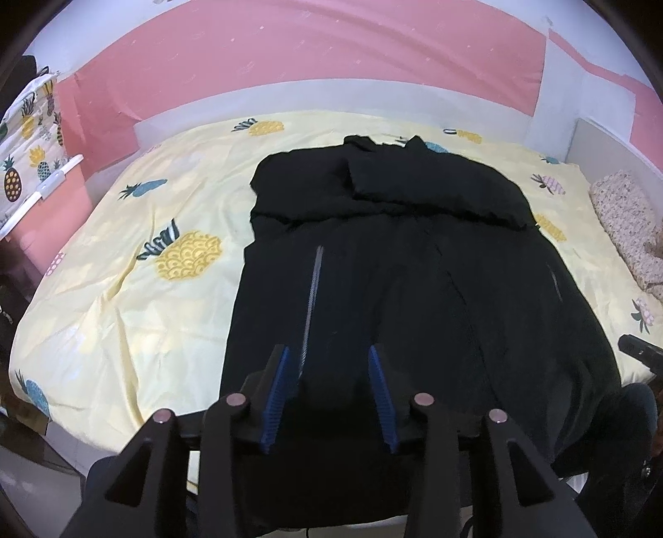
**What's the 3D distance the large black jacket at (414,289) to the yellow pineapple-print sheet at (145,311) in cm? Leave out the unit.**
31.8

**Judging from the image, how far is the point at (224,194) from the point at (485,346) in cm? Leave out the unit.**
48.0

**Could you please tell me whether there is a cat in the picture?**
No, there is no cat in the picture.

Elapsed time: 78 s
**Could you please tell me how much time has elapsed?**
The elapsed time is 78 seconds.

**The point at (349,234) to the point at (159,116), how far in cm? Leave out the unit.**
95.0

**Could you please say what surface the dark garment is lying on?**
A bed with a patterned sheet

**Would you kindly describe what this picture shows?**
A black garment is spread out on a pale yellow sheet with a pineapple print, with a black gripper with blue pads in the foreground and a pink and white wall behind.

